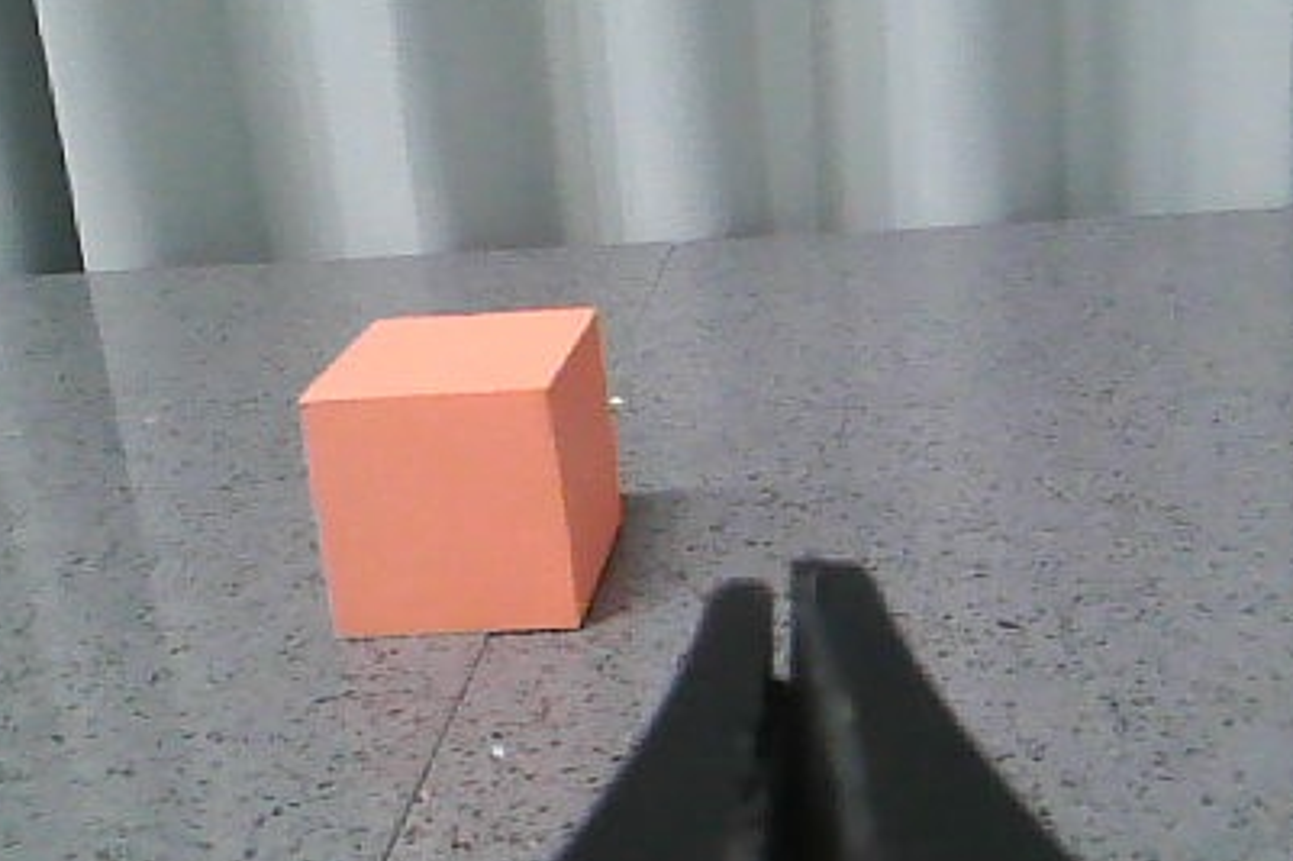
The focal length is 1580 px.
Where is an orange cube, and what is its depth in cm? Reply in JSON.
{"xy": [456, 430], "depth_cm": 37.2}
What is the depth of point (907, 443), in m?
0.48
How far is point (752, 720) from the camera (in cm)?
9.1
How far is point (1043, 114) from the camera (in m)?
0.73
